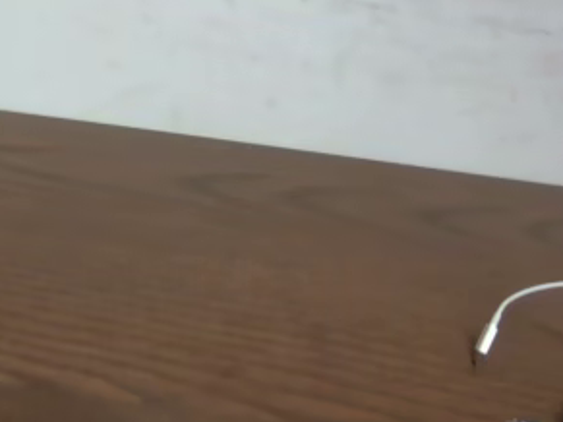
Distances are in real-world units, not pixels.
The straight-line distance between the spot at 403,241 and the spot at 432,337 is 113mm.
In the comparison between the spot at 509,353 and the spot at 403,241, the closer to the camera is the spot at 509,353.
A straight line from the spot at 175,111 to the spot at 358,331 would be 300mm long.
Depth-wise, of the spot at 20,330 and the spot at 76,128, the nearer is the spot at 20,330.
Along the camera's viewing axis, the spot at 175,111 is 592mm out.
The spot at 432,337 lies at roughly 401mm from the camera.
